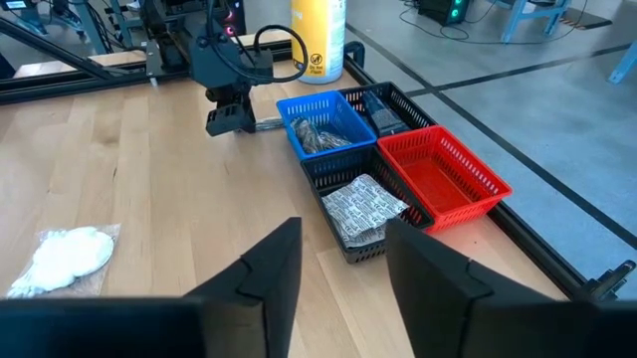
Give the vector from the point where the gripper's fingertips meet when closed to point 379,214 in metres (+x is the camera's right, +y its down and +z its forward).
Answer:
(0.067, 0.025, 0.285)

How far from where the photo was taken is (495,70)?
2.530 metres

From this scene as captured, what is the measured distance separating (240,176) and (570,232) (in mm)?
1564

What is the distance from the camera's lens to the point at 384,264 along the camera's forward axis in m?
0.383

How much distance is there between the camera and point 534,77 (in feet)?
8.036

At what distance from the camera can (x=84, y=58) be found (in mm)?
642

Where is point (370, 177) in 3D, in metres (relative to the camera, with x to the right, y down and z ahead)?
(0.076, -0.002, 0.447)

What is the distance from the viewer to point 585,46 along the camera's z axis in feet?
9.375

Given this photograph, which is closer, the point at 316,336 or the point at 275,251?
the point at 275,251

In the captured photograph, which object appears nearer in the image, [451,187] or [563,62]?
[451,187]

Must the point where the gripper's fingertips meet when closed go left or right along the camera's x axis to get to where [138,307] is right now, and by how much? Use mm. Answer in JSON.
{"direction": "left", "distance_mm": 30}

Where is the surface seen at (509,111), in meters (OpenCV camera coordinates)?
(1.265, -0.438, 2.099)

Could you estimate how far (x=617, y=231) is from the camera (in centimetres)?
141.7

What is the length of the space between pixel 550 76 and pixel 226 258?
2.962 metres

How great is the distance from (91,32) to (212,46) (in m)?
1.730

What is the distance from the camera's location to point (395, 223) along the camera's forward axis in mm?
100

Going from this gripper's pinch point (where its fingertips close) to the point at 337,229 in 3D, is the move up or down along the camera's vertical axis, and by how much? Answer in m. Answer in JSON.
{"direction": "down", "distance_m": 0.042}

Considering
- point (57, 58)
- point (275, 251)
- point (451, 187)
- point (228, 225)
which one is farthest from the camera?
point (57, 58)

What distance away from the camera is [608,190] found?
1594mm

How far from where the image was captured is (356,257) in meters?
0.370

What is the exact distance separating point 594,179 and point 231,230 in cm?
198.1

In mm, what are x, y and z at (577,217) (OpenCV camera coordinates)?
(1205, 178, 1470)

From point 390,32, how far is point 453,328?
3.444 m

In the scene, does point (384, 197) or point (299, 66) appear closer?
point (384, 197)

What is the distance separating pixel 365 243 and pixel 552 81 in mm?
2779

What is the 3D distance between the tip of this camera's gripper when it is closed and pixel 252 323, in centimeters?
6.3

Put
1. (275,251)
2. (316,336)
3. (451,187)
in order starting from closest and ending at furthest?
1. (275,251)
2. (316,336)
3. (451,187)
